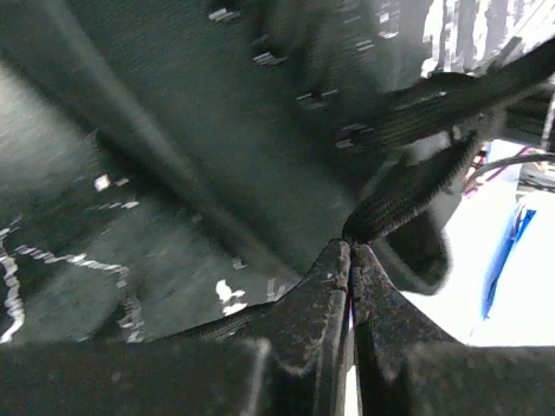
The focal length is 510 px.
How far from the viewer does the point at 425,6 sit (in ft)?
0.98

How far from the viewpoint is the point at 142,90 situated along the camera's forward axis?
12.1cm

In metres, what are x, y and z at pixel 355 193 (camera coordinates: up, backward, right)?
(0.005, -0.164, 0.026)

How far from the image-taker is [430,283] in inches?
7.92

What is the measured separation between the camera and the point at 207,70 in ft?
0.41

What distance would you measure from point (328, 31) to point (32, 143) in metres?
0.08

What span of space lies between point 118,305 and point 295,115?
3.39 inches

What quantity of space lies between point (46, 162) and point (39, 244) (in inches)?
0.87

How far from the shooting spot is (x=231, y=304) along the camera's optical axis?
226 millimetres

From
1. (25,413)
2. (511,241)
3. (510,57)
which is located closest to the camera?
(25,413)

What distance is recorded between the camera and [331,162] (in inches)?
6.04

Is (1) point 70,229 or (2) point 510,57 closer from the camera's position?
(1) point 70,229

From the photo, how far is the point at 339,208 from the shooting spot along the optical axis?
0.17 metres

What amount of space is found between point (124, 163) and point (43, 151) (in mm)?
26

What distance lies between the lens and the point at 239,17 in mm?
119

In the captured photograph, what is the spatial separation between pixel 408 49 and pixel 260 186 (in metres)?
0.19

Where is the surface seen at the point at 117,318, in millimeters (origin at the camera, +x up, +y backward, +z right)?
(-35, -176, -50)

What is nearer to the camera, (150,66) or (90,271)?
(150,66)

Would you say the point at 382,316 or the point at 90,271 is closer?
the point at 382,316

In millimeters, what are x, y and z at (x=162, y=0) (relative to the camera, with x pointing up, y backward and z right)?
(44, -110, -24)

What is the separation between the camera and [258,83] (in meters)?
0.13

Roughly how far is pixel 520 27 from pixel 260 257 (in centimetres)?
45.3

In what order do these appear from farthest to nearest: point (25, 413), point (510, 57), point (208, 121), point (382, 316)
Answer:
point (510, 57) → point (208, 121) → point (382, 316) → point (25, 413)
